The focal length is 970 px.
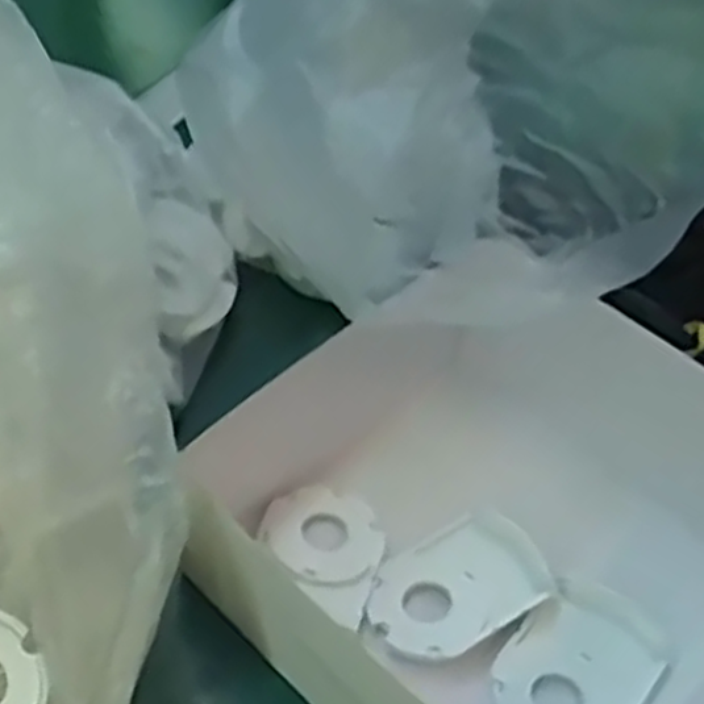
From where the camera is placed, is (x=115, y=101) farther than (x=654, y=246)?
Yes

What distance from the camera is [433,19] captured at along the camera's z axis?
1.360ft

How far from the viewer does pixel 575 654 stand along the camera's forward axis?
0.433m

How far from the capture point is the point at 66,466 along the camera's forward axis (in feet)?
1.084

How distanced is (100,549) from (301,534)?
0.445 ft

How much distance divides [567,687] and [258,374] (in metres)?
0.250

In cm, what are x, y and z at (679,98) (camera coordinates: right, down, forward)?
(14.3, -11.1, 44.4)

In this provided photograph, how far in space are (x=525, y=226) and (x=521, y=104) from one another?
0.224 ft

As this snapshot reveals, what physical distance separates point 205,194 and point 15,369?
0.262 meters

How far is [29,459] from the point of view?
12.89 inches

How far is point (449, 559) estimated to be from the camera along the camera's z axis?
0.453 meters

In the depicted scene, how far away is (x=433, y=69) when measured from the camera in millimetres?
418

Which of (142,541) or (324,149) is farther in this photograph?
(324,149)

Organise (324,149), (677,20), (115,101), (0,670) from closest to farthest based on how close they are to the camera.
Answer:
1. (0,670)
2. (324,149)
3. (677,20)
4. (115,101)

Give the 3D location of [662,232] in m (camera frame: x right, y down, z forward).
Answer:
(0.137, -0.053, 0.446)

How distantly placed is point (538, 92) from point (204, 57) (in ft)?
0.593

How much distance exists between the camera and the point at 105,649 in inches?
13.20

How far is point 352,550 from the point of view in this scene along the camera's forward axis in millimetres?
457

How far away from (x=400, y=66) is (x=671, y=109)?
127 mm

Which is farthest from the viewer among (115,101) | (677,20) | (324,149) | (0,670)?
(115,101)

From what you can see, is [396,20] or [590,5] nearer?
[396,20]

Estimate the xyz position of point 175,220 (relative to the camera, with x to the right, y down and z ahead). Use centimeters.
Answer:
(-9.8, -7.3, 53.3)

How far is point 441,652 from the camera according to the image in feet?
1.385
